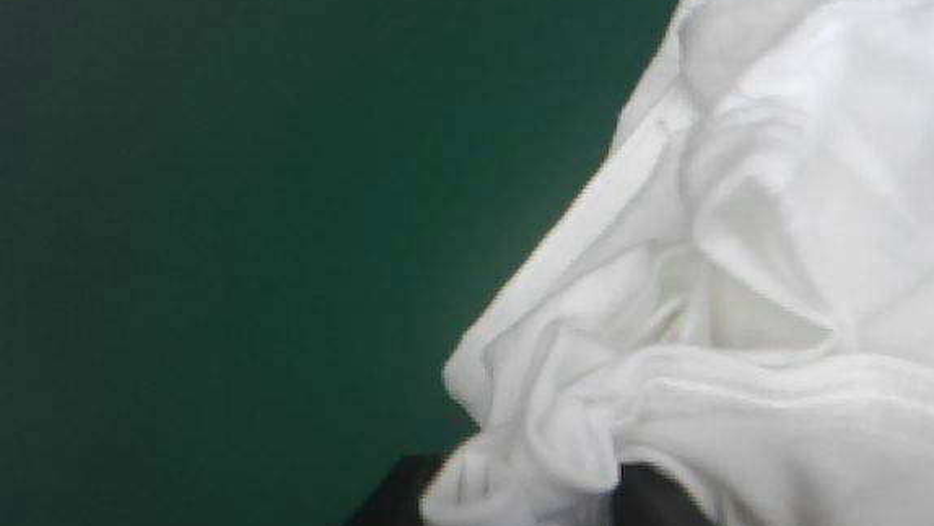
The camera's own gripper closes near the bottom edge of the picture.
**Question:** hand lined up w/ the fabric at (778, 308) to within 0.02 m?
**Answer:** No.

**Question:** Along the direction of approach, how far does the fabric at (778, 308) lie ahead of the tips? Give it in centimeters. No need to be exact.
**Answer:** Approx. 3 cm.

